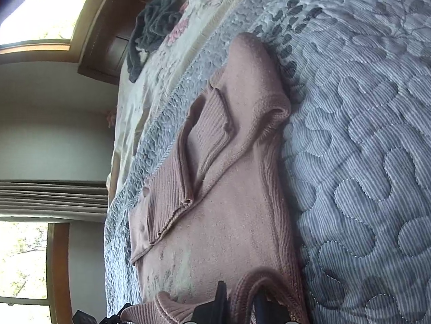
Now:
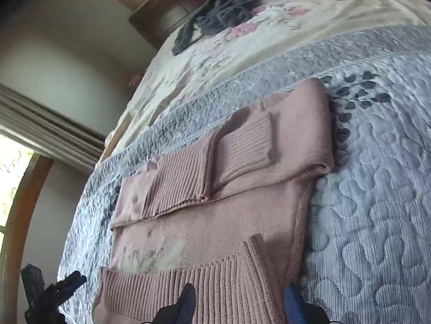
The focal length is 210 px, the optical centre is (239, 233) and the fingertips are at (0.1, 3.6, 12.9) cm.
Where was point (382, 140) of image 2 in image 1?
[330, 50]
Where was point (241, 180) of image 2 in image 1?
[213, 167]
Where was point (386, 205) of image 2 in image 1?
[364, 116]
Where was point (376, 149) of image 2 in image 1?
[328, 63]
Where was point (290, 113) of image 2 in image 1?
[232, 77]
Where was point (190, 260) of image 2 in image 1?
[197, 268]
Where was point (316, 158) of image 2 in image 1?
[264, 105]
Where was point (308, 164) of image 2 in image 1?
[260, 117]
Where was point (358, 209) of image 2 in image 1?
[334, 137]
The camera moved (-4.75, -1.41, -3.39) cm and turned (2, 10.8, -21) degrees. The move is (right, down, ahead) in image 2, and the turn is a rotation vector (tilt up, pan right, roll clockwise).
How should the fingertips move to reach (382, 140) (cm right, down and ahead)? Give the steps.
Match in image 1: (330, 50)
Lens distortion: too large to triangulate
Depth ≈ 15.9 cm
Right of the camera ≈ 14.2 cm
Down from the camera ≈ -9.2 cm
Offset = (right, down, depth) - fingertips = (14.2, -9.2, 15.9) - (0.1, 3.6, 12.9) = (14.1, -12.8, 3.0) cm
Would the fingertips close on that exact spot? no
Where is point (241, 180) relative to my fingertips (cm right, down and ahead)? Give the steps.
Match in image 1: (213, 167)
Lens distortion: small
With the camera's turn undone = (213, 167) rotated by (-2, -10.8, 21) degrees = (198, 161)
Disparity in x = 198 - 241 = -43 px
Pixels from centre = 198 - 239 = -41 px
Depth = (focal length · move right - pixels from centre · move ahead) / disparity = (210 · (-4.75) - (-41) · (-3.39)) / (-43) = (-997.5 - 138.99) / (-43) = -1136.49 / (-43) = 26.4 cm
Right of the camera = (x - centre x) · depth / focal length = (241 - 239) · 26.4 / 210 = 0.3 cm
Down from the camera = (y - centre y) · depth / focal length = (180 - 233) · 26.4 / 210 = -6.7 cm
Offset = (right, down, depth) - fingertips = (0.3, -6.7, 26.4) - (0.1, 3.6, 12.9) = (0.2, -10.3, 13.5) cm
Would the fingertips close on that exact spot? no
